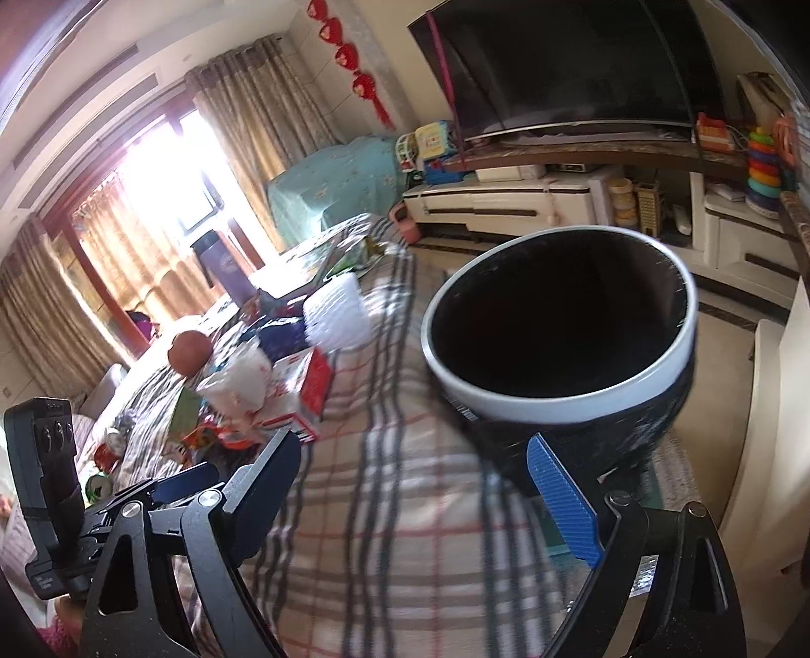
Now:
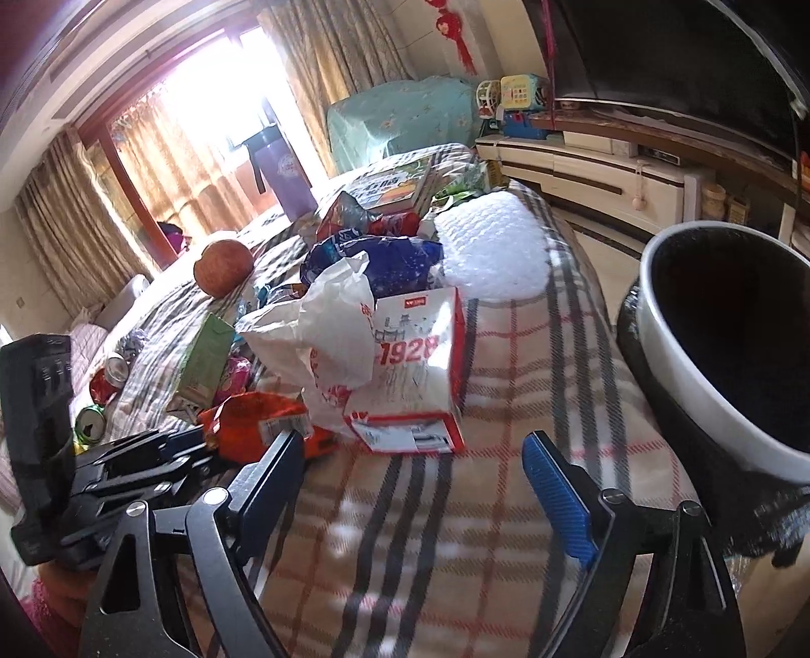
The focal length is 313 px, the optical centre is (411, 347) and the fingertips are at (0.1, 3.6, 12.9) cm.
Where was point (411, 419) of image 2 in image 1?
[280, 421]
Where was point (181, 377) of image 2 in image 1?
[168, 434]
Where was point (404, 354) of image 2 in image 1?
[284, 390]
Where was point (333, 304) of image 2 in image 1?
[241, 368]
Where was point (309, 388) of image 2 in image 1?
[238, 416]
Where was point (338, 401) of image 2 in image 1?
[250, 419]
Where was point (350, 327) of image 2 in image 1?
[251, 379]
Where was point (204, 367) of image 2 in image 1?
[183, 423]
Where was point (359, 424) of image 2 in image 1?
[261, 429]
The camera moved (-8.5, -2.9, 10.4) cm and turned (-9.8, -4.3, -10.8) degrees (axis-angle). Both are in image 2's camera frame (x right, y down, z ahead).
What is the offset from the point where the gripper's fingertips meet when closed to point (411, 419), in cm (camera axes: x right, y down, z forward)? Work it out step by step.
Same point in image 1: (280, 421)
Lens distortion: too large to triangulate
Depth ≈ 12.1 cm
Right of the camera = (x - centre x) · depth / focal length = (411 - 411) · 12.1 / 313 = 0.0 cm
Down from the camera = (y - centre y) · depth / focal length = (419 - 347) · 12.1 / 313 = 2.8 cm
Offset = (right, down, depth) - fingertips = (0.0, 2.8, 12.1) - (0.1, 3.6, 12.9) = (-0.1, -0.8, -0.8) cm
Would closing now pinch that exact spot? maybe
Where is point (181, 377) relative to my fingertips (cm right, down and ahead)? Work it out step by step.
Same point in image 1: (168, 434)
Lens distortion: too large to triangulate
Depth ≈ 18.4 cm
Right of the camera ≈ -16.9 cm
Down from the camera ≈ 2.2 cm
Offset = (right, down, depth) - fingertips = (-16.9, 2.2, 18.4) - (0.1, 3.6, 12.9) = (-17.0, -1.4, 5.5) cm
Would closing now pinch that exact spot? no
